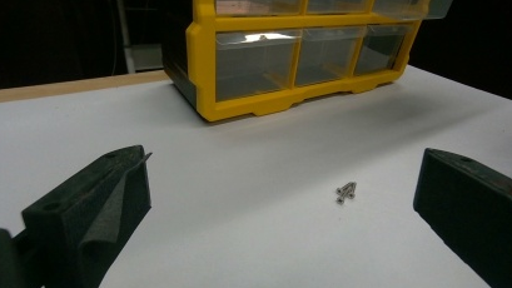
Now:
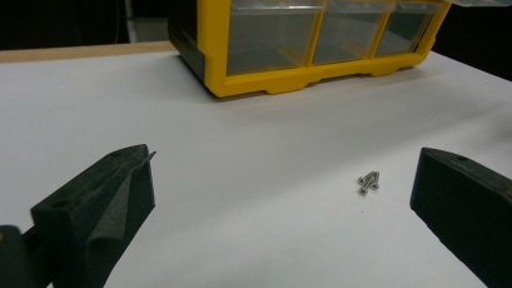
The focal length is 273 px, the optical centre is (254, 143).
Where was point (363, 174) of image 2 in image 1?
[341, 185]
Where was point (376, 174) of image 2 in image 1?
[353, 184]
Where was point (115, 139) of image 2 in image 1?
hidden
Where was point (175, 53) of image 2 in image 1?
[169, 81]
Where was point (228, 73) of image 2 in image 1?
[217, 99]
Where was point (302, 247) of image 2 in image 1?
[285, 252]
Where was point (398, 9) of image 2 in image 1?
[370, 33]
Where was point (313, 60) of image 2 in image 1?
[296, 83]
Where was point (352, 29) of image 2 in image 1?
[330, 53]
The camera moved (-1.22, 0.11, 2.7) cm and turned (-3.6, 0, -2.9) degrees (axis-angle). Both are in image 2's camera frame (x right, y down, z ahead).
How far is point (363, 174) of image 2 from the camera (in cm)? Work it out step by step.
Same point in image 1: (341, 185)
Lens distortion: small
Without the rotation = (341, 185) rotated by (3.6, 0, 2.9) degrees = (339, 172)
Shift in x = 339 − 363 = -24 px
Pixels from centre = 339 − 254 = 85 px
Depth = (focal length × move right − pixels from centre × move ahead) ÷ shift = (273 × (-1.22) − 85 × 2.7) ÷ (-24) = (-333.06 − 229.5) ÷ (-24) = -562.56 ÷ (-24) = 23.4 cm
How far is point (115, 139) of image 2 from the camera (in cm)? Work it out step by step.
Same point in image 1: hidden, so can't triangulate
Estimated depth ≈ 23.6 cm
